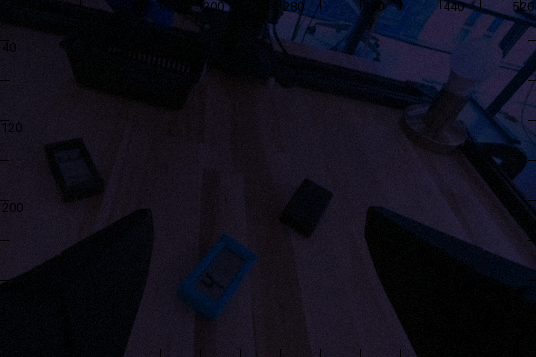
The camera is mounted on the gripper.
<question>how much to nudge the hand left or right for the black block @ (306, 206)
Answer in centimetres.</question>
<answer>6.1 cm to the right</answer>
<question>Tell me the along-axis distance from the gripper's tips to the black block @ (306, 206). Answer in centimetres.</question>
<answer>21.8 cm</answer>
